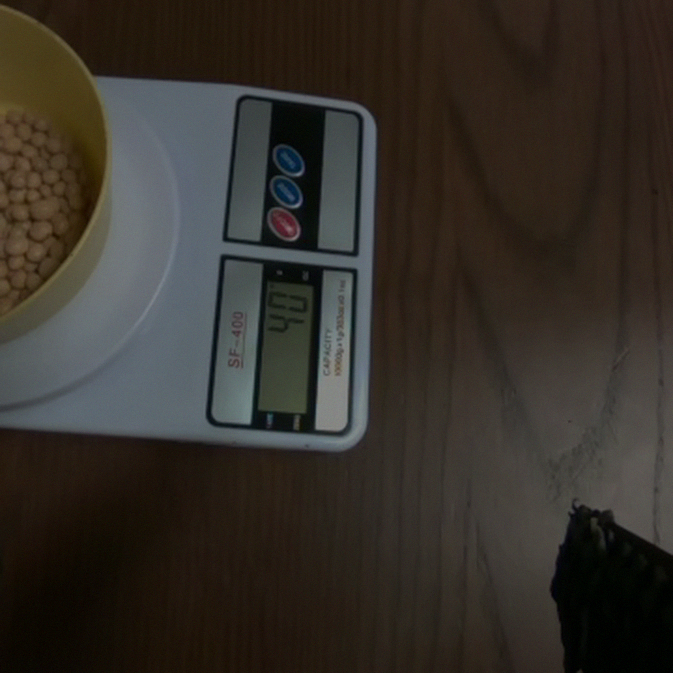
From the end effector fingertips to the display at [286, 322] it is 6.0 in.
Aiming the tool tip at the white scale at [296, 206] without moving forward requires 0.3 in right and 0.4 in up.
